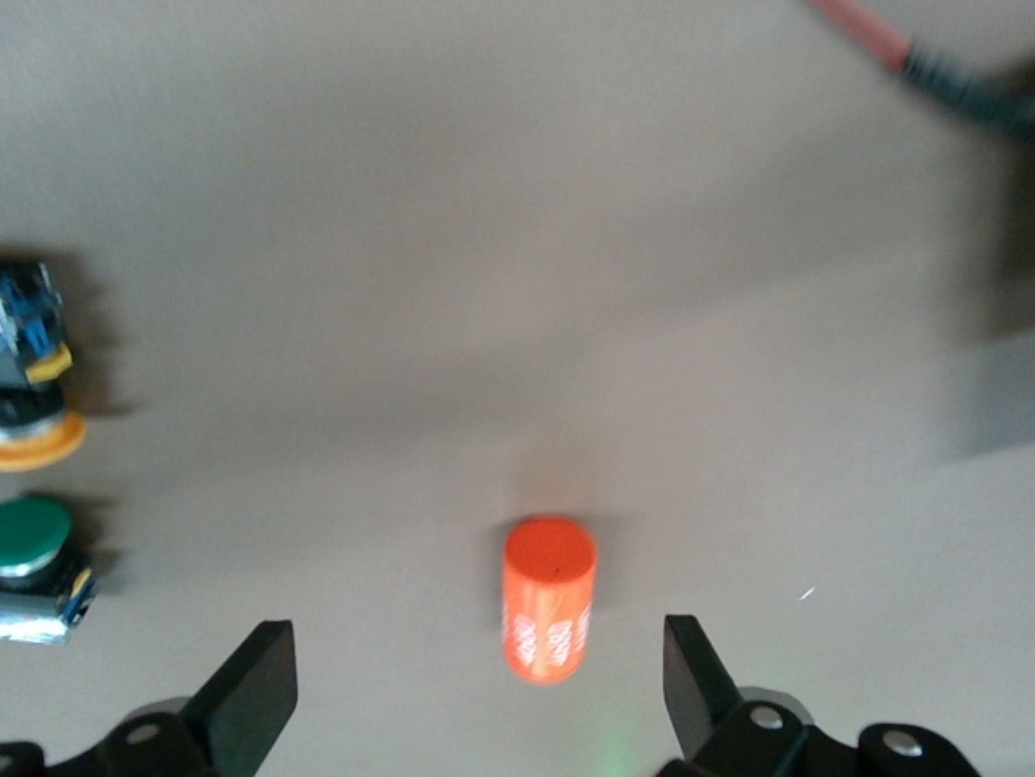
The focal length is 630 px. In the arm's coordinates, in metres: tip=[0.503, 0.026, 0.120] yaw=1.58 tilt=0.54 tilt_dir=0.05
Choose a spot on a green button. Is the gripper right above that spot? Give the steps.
Green button: pixel (34, 522)
Spot straight below the gripper: (489, 364)
Gap right in the image ≈ -0.218 m
Gap up in the image ≈ -0.069 m
Image right, in the arm's axes = (cos(yaw), sin(yaw)) = (cos(1.58), sin(1.58)) = (-0.009, 1.000)
Image up, in the arm's axes = (-sin(yaw), cos(yaw)) = (-1.000, -0.009)
Move = gap right × image right + gap up × image up = -0.218 × (-0.009, 1.000) + (-0.069) × (-1.000, -0.009) = (0.071, -0.217) m
New position = tip + move = (0.503, 0.026) + (0.071, -0.217) = (0.574, -0.191) m
Length of the move = √(0.071² + (-0.217)²) = 0.228 m
Lined up (within 0.02 m)? 0.228 ≥ 0.02, so no
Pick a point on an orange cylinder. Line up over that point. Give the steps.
Orange cylinder: pixel (547, 554)
Spot straight below the gripper: (489, 364)
Gap right in the image ≈ 0.024 m
Gap up in the image ≈ -0.093 m
Image right, in the arm's axes = (cos(yaw), sin(yaw)) = (cos(1.58), sin(1.58)) = (-0.009, 1.000)
Image up, in the arm's axes = (-sin(yaw), cos(yaw)) = (-1.000, -0.009)
Move = gap right × image right + gap up × image up = 0.024 × (-0.009, 1.000) + (-0.093) × (-1.000, -0.009) = (0.093, 0.025) m
New position = tip + move = (0.503, 0.026) + (0.093, 0.025) = (0.596, 0.051) m
Length of the move = √(0.093² + 0.025²) = 0.096 m
Lined up before the move (within 0.02 m)? 0.096 ≥ 0.02, so no
